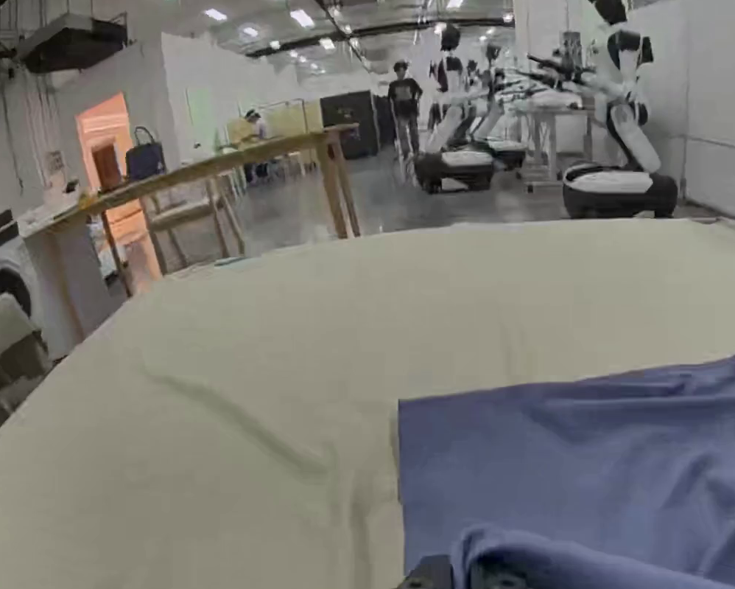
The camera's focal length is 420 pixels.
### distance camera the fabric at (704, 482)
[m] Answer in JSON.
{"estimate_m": 0.219}

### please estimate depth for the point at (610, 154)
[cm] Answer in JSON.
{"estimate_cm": 366.7}

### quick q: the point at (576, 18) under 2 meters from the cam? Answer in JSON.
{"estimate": false}

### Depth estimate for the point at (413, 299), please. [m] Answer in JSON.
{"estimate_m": 0.652}

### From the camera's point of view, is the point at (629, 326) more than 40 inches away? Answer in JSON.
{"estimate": false}

